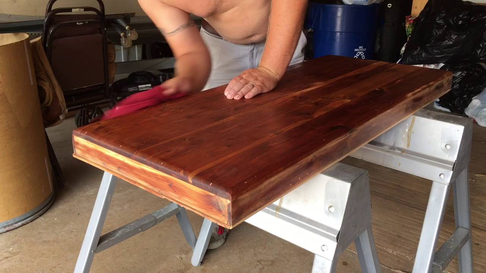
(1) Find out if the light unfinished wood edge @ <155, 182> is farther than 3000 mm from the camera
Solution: no
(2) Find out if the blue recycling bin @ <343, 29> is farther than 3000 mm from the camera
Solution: yes
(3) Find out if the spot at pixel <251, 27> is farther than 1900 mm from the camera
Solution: yes
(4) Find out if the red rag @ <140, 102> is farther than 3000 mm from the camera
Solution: no
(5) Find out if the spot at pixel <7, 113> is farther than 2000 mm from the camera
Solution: yes
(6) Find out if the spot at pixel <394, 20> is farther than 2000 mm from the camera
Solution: yes
